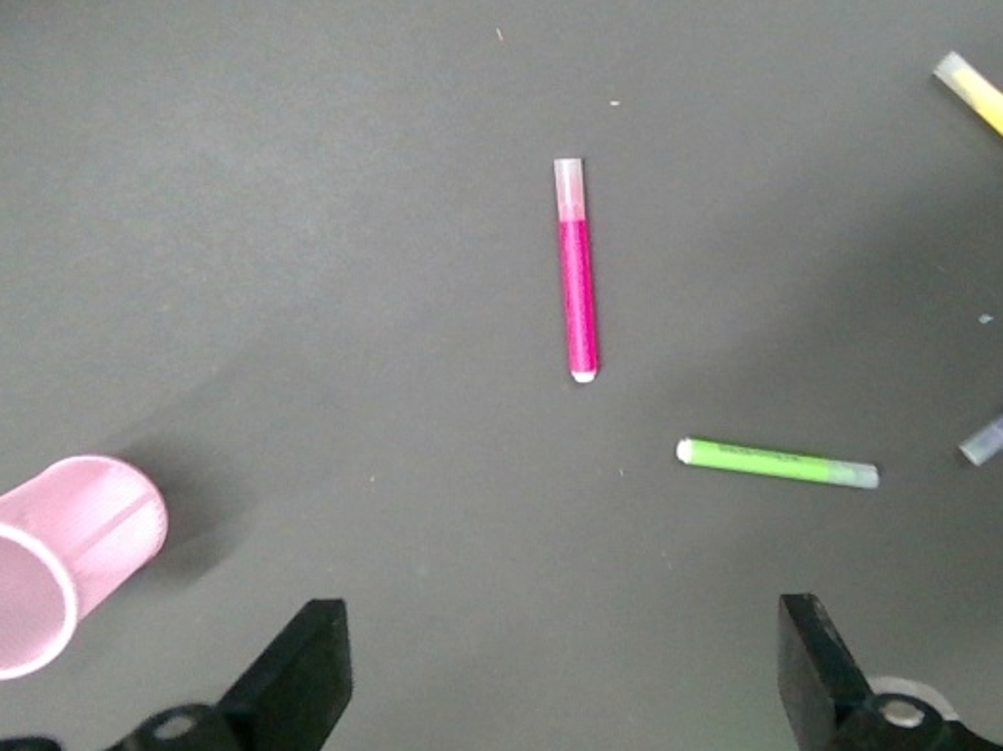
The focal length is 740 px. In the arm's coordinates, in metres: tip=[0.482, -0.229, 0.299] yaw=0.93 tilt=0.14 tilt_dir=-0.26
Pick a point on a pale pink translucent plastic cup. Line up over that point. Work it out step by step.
Pale pink translucent plastic cup: pixel (83, 524)
Where the gripper would land: (570, 362)
Gap right in the image ~ -0.269 m
Gap up in the image ~ -0.069 m
Image right, in the arm's axes = (cos(yaw), sin(yaw)) = (cos(0.93), sin(0.93)) = (0.598, 0.802)
Image up, in the arm's axes = (-sin(yaw), cos(yaw)) = (-0.802, 0.598)
Move = gap right * image right + gap up * image up = -0.269 * (0.598, 0.802) + (-0.069) * (-0.802, 0.598) = (-0.106, -0.257) m
Goal = tip + move = (0.482, -0.229) + (-0.106, -0.257) = (0.376, -0.486) m
Length of the move = sqrt((-0.106)**2 + (-0.257)**2) = 0.278 m
Lined up before the move (within 0.02 m)? 0.278 >= 0.02, so no
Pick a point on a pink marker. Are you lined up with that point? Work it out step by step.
Pink marker: pixel (572, 199)
Where the gripper would land: (570, 362)
Gap right in the image ~ 0.004 m
Gap up in the image ~ 0.098 m
Image right, in the arm's axes = (cos(yaw), sin(yaw)) = (cos(0.93), sin(0.93)) = (0.598, 0.802)
Image up, in the arm's axes = (-sin(yaw), cos(yaw)) = (-0.802, 0.598)
Move = gap right * image right + gap up * image up = 0.004 * (0.598, 0.802) + 0.098 * (-0.802, 0.598) = (-0.076, 0.062) m
Goal = tip + move = (0.482, -0.229) + (-0.076, 0.062) = (0.406, -0.167) m
Length of the move = sqrt((-0.076)**2 + 0.062**2) = 0.098 m
Lined up (within 0.02 m)? 0.098 >= 0.02, so no
